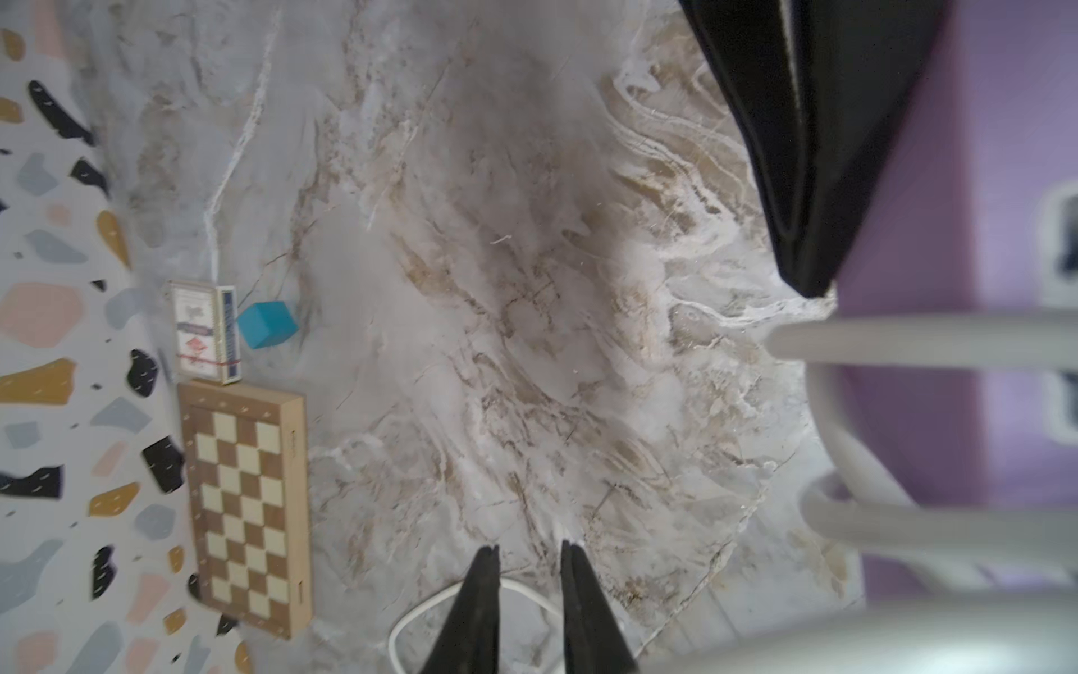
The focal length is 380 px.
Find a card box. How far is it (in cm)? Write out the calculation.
Location: (201, 333)
Edges: (200, 283), (208, 380)
Apparent size = √((208 − 200)² + (380 − 283)²) = 97 px
Physical size ≈ 8.7 cm
Distance from the camera = focal length × physical size / apparent size = 380 × 8.7 / 97 = 34.1 cm
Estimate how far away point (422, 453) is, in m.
0.341
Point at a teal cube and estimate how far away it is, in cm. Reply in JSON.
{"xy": [267, 324], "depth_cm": 32.6}
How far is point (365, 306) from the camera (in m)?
0.330
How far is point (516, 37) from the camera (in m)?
0.263
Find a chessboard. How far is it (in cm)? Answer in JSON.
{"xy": [245, 513], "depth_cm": 36.6}
